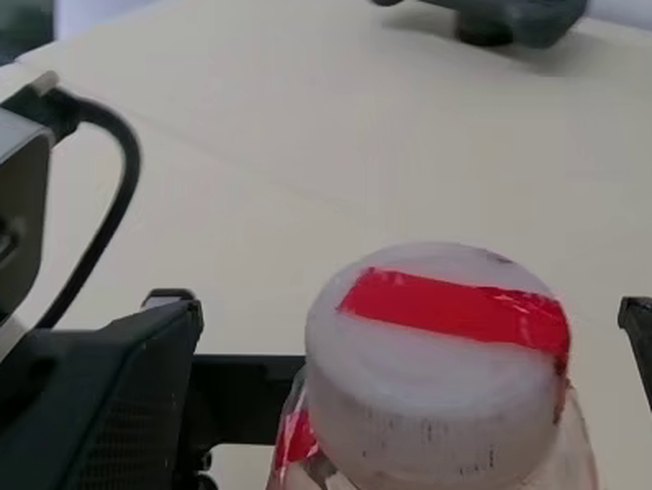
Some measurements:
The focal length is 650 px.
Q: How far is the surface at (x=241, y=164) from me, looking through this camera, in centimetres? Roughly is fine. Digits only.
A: 47
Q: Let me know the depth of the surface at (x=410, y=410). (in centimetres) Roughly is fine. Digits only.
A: 8
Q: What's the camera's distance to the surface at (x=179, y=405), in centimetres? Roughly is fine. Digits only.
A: 9
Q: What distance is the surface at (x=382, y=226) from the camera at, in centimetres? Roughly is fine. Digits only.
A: 40
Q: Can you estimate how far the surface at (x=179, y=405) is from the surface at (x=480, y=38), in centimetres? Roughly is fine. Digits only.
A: 57
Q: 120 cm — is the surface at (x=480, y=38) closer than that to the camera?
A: yes
